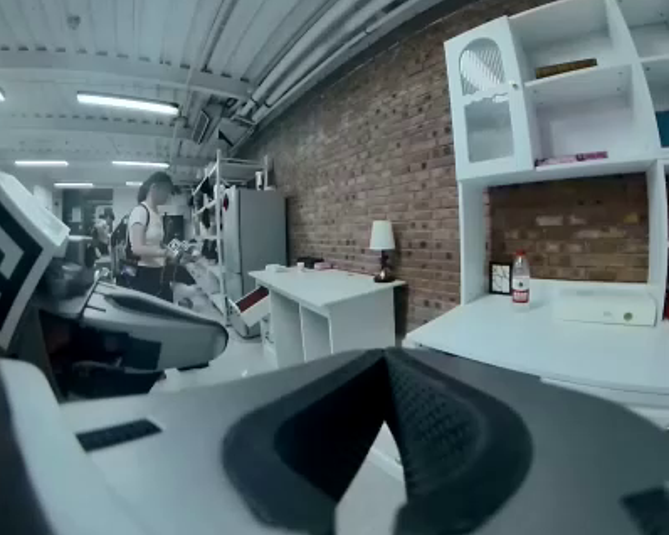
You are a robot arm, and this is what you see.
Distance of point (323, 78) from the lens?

It's 204 cm away.

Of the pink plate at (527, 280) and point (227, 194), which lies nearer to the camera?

I can't spot any pink plate.

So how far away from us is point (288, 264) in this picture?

The depth is 290 cm.

